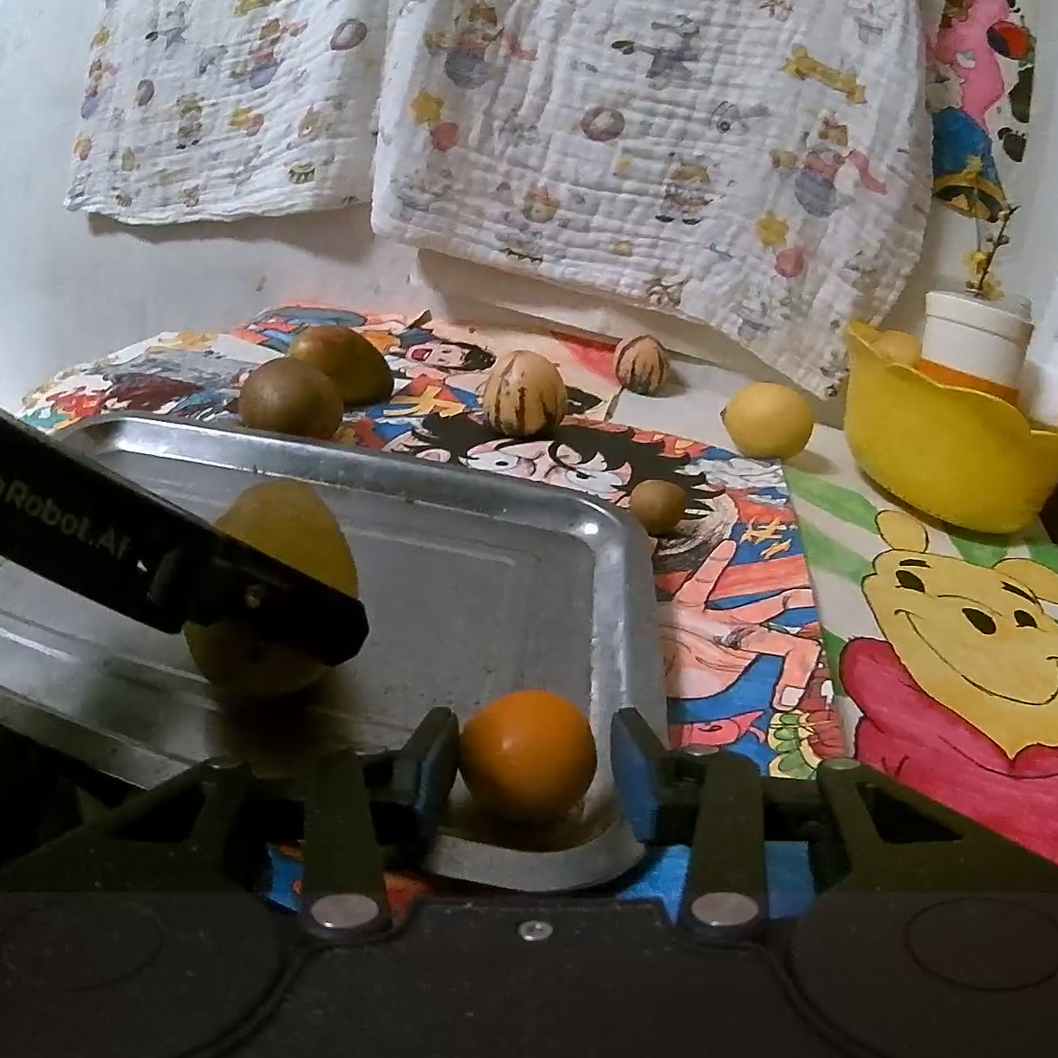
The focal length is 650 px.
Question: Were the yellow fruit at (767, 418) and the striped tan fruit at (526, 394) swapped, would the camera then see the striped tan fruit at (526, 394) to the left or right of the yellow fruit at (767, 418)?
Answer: right

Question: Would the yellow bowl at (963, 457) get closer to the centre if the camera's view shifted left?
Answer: no

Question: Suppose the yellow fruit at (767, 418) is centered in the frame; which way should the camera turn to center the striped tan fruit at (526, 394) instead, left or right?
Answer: left

